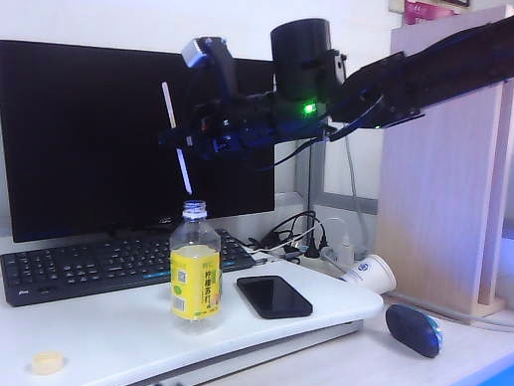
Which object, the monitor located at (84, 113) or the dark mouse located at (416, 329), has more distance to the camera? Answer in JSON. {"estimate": "monitor"}
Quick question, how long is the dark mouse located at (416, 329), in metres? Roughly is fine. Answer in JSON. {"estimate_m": 0.09}
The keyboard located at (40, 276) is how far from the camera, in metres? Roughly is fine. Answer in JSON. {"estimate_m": 0.75}
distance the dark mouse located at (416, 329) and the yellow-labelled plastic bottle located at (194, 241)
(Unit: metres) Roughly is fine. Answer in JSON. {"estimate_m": 0.35}
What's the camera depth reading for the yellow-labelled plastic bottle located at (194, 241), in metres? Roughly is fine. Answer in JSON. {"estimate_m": 0.58}
